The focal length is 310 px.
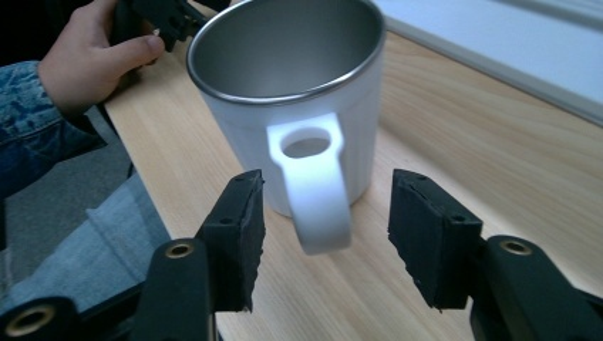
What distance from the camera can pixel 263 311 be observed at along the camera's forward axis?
16.4cm

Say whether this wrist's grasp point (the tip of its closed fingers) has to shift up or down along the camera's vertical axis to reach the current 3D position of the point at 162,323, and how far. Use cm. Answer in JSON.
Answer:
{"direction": "down", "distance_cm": 1.9}

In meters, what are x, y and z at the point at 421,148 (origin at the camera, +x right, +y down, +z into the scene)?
(0.082, -0.015, 0.211)

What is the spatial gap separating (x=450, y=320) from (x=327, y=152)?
0.360 ft

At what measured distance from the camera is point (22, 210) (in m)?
1.122

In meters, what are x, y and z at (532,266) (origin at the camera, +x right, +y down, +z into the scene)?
(0.046, 0.019, 0.061)

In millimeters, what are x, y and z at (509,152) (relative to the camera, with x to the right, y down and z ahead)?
(134, -11, 198)

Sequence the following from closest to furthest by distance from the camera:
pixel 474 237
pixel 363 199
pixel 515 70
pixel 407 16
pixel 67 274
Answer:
pixel 474 237 → pixel 363 199 → pixel 515 70 → pixel 67 274 → pixel 407 16

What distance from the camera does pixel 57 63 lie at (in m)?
0.271

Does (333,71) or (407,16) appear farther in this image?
(407,16)

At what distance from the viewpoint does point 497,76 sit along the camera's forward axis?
0.233 meters

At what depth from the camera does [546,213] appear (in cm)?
17.2

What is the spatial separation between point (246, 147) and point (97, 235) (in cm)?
20.3

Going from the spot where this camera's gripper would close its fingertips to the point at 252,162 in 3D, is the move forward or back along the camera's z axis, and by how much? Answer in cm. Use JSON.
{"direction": "forward", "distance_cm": 3.4}

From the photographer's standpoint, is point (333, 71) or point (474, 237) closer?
point (474, 237)

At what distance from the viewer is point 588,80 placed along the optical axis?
20.2cm

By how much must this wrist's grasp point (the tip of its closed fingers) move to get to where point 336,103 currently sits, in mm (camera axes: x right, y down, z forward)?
(4, -31, 2)

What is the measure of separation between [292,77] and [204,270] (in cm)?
13.2

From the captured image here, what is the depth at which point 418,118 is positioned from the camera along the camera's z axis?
226 millimetres

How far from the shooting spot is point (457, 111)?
0.224 metres

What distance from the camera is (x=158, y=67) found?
32.1cm

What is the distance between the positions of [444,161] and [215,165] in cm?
16.0

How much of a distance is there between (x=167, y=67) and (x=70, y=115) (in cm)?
10.1

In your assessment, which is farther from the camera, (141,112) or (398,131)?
(141,112)

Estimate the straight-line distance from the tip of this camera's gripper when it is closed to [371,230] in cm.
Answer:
8.2

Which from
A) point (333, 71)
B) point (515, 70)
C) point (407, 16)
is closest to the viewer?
point (333, 71)

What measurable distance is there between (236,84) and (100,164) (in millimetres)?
1291
